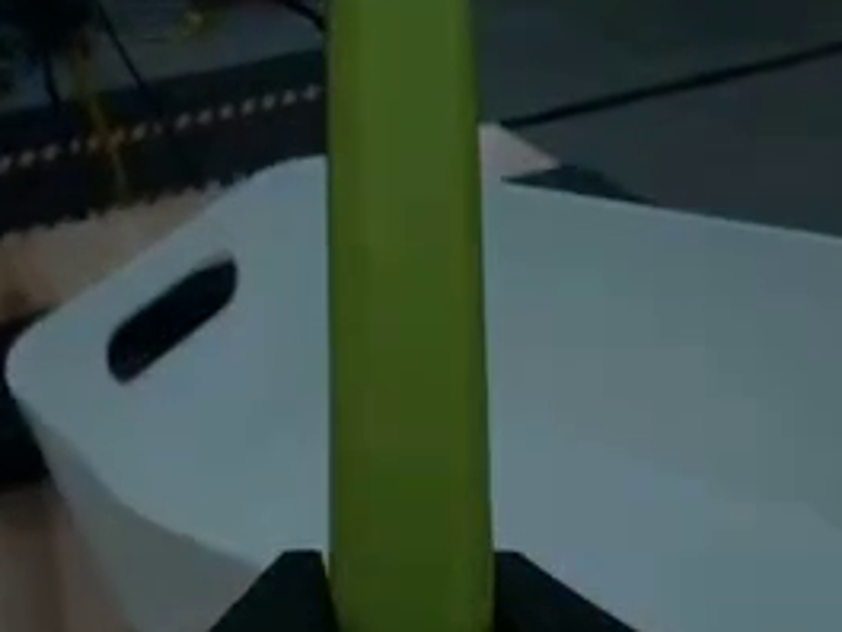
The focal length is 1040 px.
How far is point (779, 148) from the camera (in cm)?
241.3
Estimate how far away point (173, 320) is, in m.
0.292
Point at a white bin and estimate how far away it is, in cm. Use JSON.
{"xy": [747, 375], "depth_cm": 25.8}
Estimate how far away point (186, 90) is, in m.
2.932
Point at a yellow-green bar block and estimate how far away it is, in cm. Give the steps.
Pixel: (413, 544)
Endpoints: (333, 394), (486, 394)
Apparent size = 486 - 333 = 153 px
Real size ≈ 1.4 cm
Depth = focal length * real size / apparent size = 1040 * 1.4 / 153 = 9.5 cm
